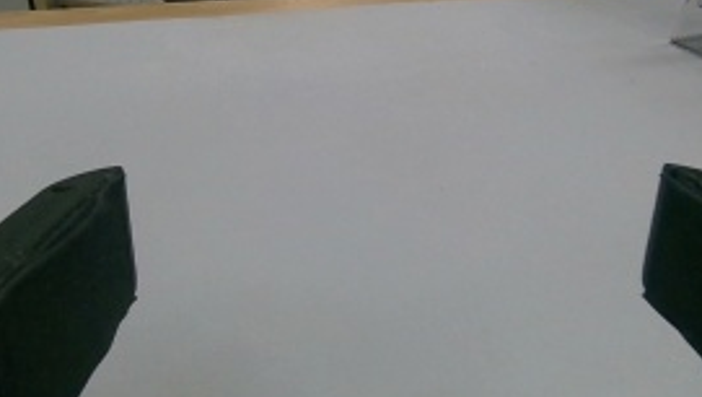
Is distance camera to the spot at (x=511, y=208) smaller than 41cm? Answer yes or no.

yes

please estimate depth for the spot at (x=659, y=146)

32cm

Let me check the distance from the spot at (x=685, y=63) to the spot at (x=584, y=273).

29cm

